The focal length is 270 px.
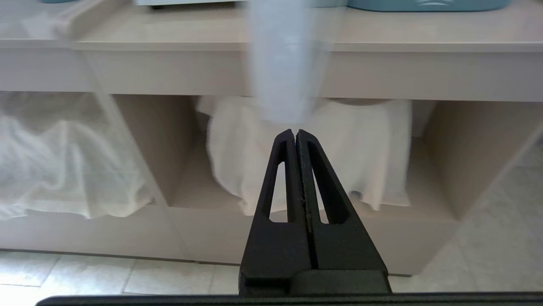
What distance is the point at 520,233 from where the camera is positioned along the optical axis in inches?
44.50

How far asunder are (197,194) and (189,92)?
40.8 cm

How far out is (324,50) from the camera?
426 millimetres

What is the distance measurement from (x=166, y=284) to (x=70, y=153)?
1.948 feet

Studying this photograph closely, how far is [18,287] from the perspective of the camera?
1072 mm

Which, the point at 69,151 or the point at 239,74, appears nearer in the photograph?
the point at 239,74

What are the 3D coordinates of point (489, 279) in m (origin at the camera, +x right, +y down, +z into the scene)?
(0.814, 0.470, 1.022)

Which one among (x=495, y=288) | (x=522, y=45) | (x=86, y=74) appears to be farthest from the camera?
(x=495, y=288)

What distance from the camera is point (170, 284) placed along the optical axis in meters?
1.05

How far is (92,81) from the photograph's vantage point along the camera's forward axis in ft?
1.71

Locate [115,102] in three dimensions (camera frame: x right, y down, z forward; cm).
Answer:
(-31.6, -10.3, 55.8)

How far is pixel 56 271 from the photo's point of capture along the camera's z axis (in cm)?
110.3

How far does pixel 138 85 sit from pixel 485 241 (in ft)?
4.46

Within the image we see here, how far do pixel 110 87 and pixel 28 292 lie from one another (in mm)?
1049

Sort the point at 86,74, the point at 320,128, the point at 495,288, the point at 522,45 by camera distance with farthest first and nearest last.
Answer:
the point at 495,288
the point at 320,128
the point at 86,74
the point at 522,45

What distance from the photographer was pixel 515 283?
39.42 inches

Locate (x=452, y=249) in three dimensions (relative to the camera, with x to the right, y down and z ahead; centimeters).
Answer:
(71.8, 38.1, 109.2)

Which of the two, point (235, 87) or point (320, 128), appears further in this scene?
point (320, 128)

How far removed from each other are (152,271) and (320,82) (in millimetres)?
1012

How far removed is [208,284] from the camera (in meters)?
1.05

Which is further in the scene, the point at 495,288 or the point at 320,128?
the point at 495,288

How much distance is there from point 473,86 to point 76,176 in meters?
0.99

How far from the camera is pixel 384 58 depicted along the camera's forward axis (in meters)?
0.44
